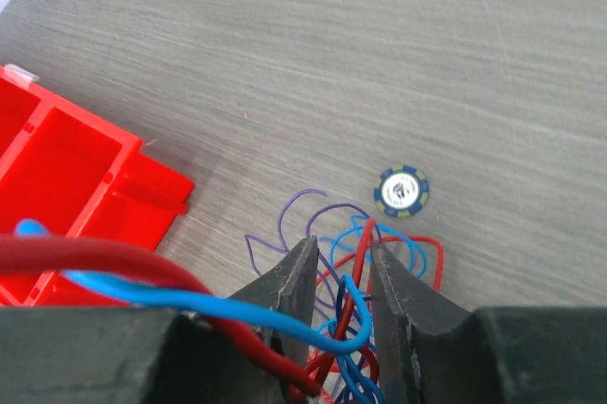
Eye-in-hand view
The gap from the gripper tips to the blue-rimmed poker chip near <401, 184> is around 5in.
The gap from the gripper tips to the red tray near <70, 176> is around 12in.
